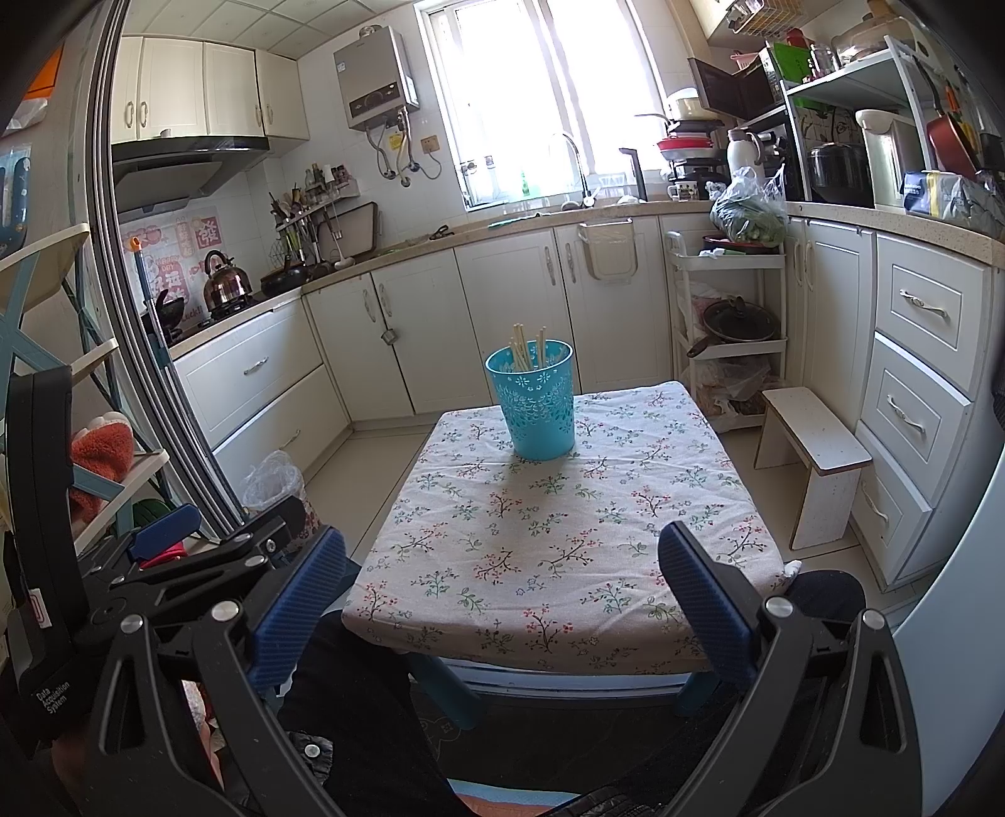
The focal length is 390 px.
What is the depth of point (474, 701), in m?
0.572
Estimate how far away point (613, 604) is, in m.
0.344
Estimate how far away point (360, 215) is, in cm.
171.8
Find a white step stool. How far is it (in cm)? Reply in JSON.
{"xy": [801, 429], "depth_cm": 72.2}
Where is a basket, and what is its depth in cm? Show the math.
Pixel: (535, 401)
Edges: (501, 408), (572, 396)
Apparent size = sqrt((572 - 501)^2 + (408 - 396)^2) = 72 px
Physical size ≈ 10.6 cm
Distance = focal length * physical size / apparent size = 390 * 10.6 / 72 = 57.4 cm
